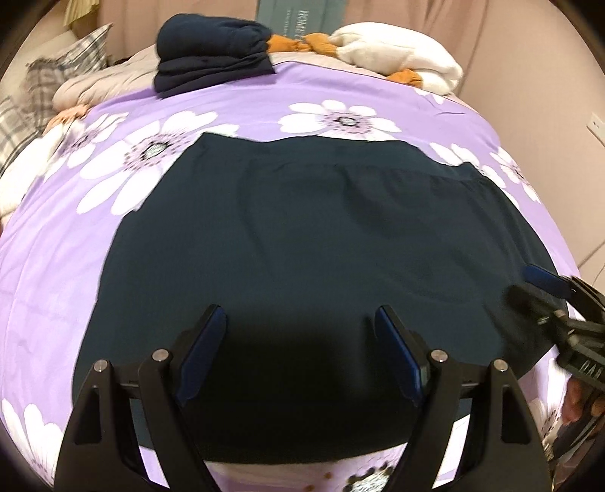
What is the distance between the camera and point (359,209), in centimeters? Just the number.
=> 20.2
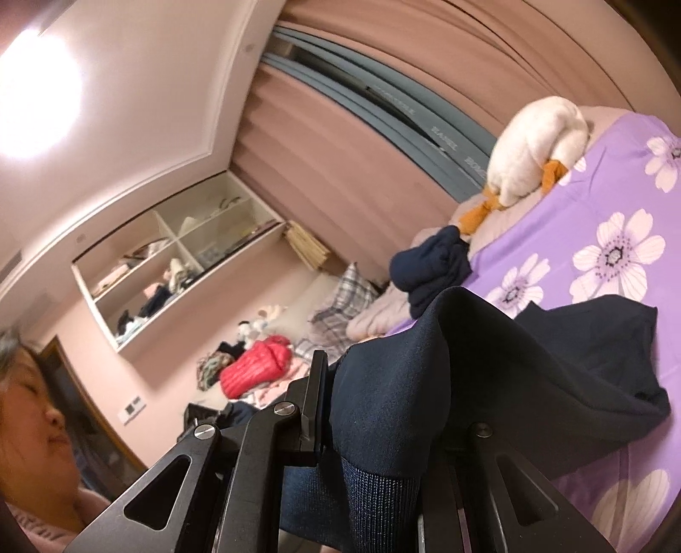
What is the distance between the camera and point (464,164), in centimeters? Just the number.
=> 116.4
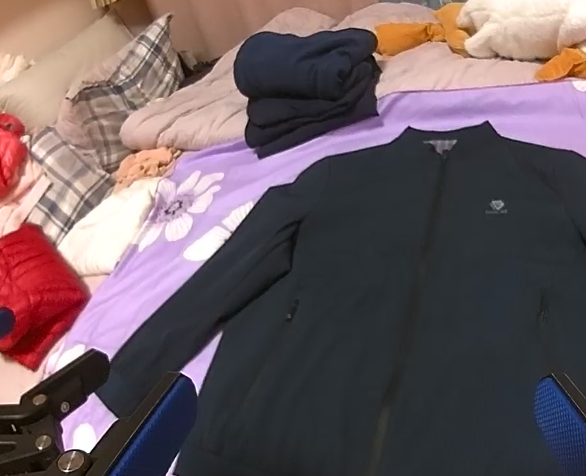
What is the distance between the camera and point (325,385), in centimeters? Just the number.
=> 41.7
